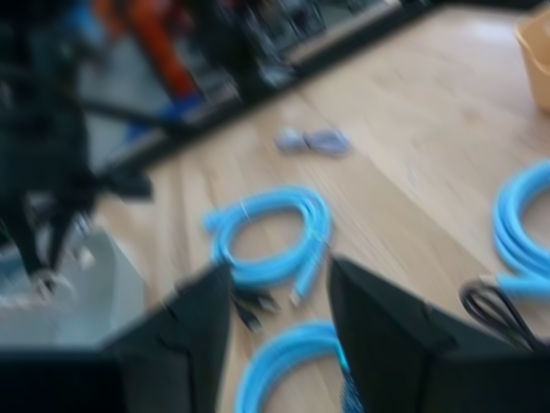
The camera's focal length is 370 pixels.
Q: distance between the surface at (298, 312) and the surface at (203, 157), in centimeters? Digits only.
37.7
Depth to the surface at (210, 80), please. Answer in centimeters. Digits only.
226.3
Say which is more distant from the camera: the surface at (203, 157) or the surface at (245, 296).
surface at (203, 157)
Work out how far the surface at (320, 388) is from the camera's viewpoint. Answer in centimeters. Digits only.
26.1
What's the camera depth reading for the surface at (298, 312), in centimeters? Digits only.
31.6
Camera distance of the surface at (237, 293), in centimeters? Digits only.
34.1
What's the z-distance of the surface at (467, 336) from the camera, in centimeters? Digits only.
6.3
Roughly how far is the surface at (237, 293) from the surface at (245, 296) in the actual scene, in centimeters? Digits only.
1.0
